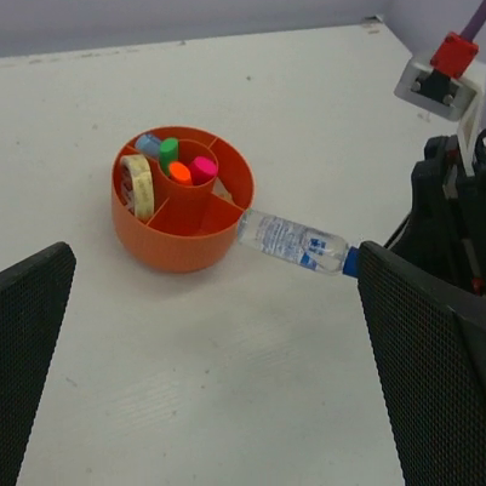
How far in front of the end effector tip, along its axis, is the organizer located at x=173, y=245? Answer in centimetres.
about 19.3 cm
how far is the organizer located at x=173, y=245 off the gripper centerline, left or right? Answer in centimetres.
left 5.0 cm
